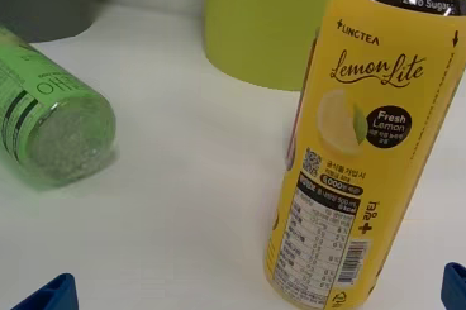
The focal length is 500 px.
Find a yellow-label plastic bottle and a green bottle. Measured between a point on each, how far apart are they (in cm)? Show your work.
Yellow-label plastic bottle: at (388, 57), depth ≈ 18.5 cm
Green bottle: at (34, 110), depth ≈ 27.8 cm
Difference in the image plane ≈ 17.5 cm
Depth difference = 27.8 − 18.5 = 9.3 cm
Distance = √(difference in the image plane² + depth difference²) = √(17.5² + 9.3²) = 19.8 cm
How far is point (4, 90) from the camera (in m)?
0.29
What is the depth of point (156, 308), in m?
0.25
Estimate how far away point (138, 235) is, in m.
0.29
